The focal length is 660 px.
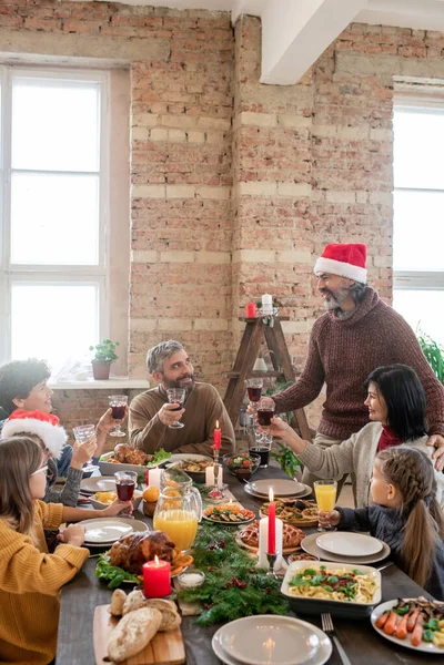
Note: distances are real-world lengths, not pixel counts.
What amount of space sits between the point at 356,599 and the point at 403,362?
1645 millimetres

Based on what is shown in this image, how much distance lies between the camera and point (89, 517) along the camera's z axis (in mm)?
2105

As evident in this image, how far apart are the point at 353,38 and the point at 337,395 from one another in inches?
118

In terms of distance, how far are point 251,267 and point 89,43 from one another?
191 cm

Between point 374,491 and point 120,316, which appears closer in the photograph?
point 374,491

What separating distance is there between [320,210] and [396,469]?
10.2 feet

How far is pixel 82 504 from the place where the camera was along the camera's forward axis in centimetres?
231

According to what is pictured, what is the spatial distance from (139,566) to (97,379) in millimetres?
3014

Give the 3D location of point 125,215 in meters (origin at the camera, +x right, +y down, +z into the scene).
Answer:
(-0.69, -0.85, 4.77)

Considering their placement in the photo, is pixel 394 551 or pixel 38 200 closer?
pixel 394 551

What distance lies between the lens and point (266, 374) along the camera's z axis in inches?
170

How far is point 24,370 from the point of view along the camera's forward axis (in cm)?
280

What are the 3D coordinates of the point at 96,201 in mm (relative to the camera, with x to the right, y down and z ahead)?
(-916, -956, 4789)

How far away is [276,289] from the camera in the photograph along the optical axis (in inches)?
180

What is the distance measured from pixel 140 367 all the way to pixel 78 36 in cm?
232

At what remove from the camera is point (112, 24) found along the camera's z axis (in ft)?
15.0

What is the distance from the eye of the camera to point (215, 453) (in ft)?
8.54

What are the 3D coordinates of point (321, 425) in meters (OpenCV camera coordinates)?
(0.49, 0.45, 3.23)

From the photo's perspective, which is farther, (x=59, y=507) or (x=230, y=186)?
(x=230, y=186)

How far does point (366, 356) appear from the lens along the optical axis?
120 inches

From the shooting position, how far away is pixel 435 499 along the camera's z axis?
6.79ft
